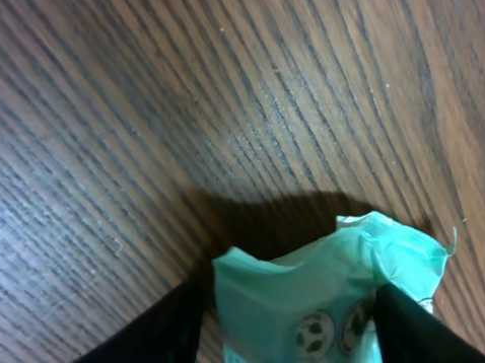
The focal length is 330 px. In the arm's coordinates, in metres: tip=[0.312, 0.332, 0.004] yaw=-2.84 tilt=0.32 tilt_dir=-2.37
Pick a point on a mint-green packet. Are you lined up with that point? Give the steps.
Mint-green packet: at (322, 287)
Where the gripper would land: (288, 299)
Error right in the image ≈ 0.006 m
Error up in the image ≈ 0.009 m
Image right, in the arm's axes = (cos(yaw), sin(yaw)) = (cos(-2.84), sin(-2.84)) = (-0.955, -0.297)
Image up, in the arm's axes = (-sin(yaw), cos(yaw)) = (0.297, -0.955)
Move = error right · image right + error up · image up = 0.006 · (-0.955, -0.297) + 0.009 · (0.297, -0.955) = (-0.003, -0.010) m
Target = tip + move = (0.312, 0.332) + (-0.003, -0.010) = (0.309, 0.322) m
Distance to move = √((-0.003)² + (-0.010)²) = 0.010 m
Lined up (within 0.02 m)? 0.010 < 0.02, so yes
